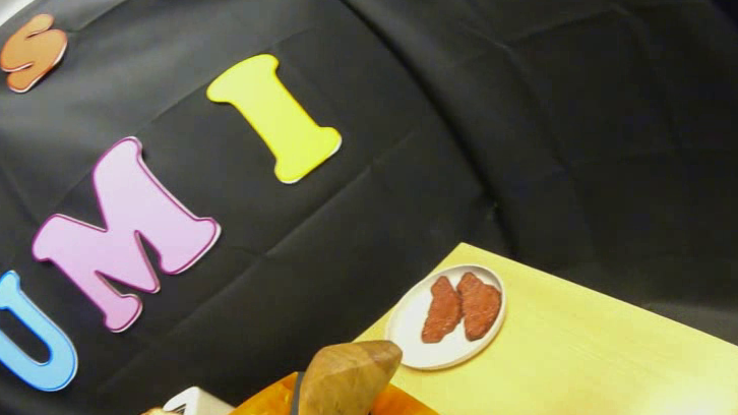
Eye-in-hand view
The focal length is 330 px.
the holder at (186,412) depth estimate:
0.359 m
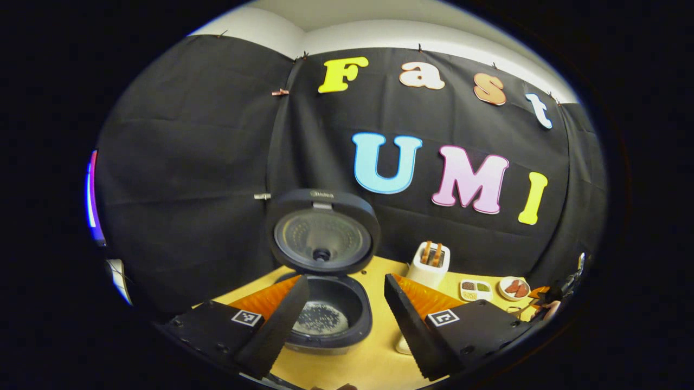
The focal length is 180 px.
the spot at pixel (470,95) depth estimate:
0.555 m
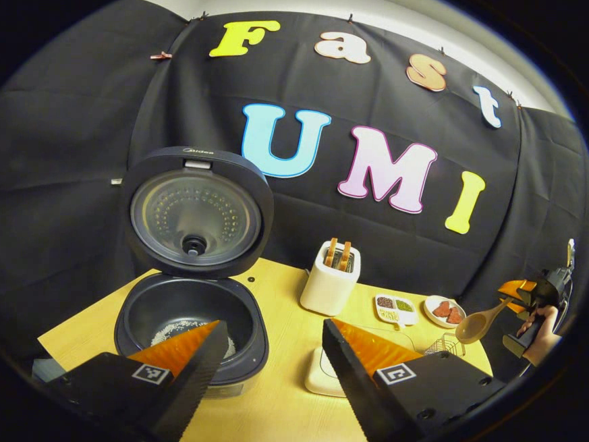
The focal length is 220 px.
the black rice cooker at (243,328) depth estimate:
0.313 m
